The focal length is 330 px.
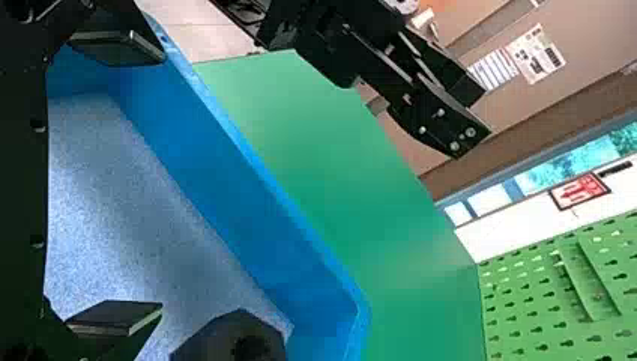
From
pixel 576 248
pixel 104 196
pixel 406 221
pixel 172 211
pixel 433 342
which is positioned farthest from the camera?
pixel 576 248

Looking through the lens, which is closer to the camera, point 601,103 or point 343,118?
point 343,118

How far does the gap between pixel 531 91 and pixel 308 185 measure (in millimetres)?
2125

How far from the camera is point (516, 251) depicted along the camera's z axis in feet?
3.325

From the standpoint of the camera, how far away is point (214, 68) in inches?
19.65

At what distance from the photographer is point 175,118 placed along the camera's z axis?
0.308m

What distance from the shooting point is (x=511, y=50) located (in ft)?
6.645

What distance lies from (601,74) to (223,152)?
243.4 centimetres

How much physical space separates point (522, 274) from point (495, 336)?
21.8 centimetres

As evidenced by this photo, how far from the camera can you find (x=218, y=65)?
0.511 m

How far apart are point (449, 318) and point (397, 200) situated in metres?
0.287

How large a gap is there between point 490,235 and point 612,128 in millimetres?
1353

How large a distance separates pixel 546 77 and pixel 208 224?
2356mm

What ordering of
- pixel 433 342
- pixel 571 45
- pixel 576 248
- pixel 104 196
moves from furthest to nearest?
pixel 571 45, pixel 576 248, pixel 433 342, pixel 104 196

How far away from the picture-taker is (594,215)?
1.086 metres

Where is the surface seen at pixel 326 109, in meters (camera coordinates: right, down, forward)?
(0.015, -0.170, 0.742)

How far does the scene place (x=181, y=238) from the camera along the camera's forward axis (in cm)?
31.3

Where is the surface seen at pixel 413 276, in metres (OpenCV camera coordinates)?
(0.195, 0.193, 0.675)

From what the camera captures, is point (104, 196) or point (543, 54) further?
point (543, 54)

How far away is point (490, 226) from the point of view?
1403 mm

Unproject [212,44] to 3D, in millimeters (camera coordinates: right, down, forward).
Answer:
(-598, -774, 1794)

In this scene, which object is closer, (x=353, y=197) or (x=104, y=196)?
(x=104, y=196)

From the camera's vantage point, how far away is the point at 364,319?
328mm
